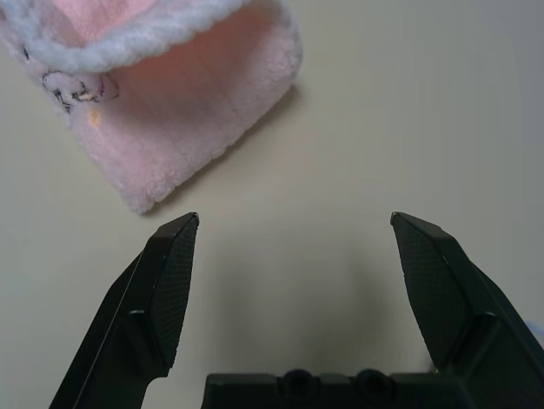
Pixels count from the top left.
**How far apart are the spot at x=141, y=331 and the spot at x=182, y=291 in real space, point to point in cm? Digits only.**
3.0

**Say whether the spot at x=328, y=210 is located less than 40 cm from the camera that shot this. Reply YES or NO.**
YES

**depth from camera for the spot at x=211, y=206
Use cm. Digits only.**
19.8

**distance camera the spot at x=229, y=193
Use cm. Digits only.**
20.1

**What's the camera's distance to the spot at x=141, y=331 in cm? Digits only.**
8.2

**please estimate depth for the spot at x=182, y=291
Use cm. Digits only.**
11.1

